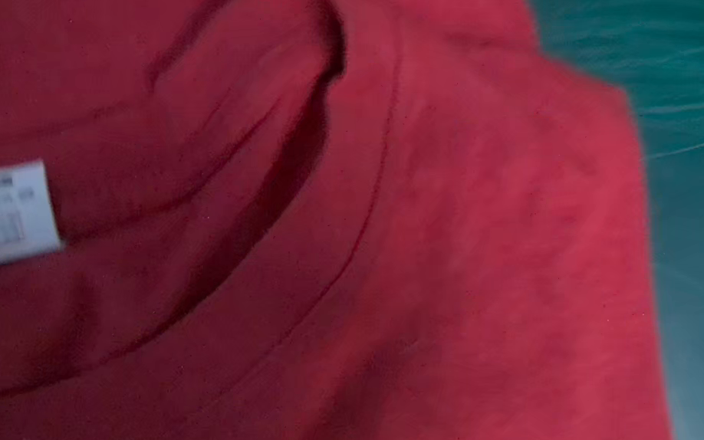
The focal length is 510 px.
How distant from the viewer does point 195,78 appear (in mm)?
142

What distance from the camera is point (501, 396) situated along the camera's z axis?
0.145 m

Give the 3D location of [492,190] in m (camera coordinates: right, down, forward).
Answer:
(0.042, -0.008, 0.146)

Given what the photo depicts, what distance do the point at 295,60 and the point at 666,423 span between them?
154 mm

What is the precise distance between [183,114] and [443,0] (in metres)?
0.081

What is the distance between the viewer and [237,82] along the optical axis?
0.468 feet

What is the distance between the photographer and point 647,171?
16.2 centimetres

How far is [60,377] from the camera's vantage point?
0.143 meters

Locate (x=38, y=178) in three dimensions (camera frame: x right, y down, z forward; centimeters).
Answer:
(-7.2, -1.1, 13.8)

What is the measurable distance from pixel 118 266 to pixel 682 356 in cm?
17.3

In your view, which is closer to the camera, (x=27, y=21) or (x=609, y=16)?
(x=27, y=21)

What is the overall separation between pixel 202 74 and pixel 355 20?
0.139 feet

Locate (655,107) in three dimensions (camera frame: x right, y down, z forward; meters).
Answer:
(0.107, -0.036, 0.162)

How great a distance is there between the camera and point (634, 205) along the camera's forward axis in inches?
6.03

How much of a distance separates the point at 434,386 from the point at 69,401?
0.087 m

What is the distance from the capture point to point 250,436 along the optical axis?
0.466ft

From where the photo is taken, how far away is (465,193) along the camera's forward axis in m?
0.146

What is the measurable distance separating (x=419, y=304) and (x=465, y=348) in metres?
0.017

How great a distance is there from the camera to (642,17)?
162mm
